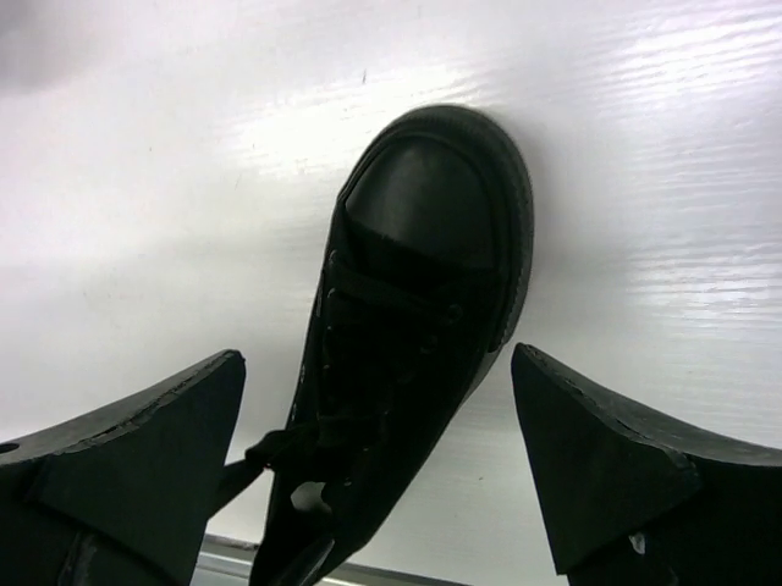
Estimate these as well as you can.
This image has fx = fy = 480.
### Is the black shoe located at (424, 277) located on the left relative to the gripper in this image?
No.

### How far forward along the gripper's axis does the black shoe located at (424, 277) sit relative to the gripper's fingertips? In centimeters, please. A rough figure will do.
4 centimetres.

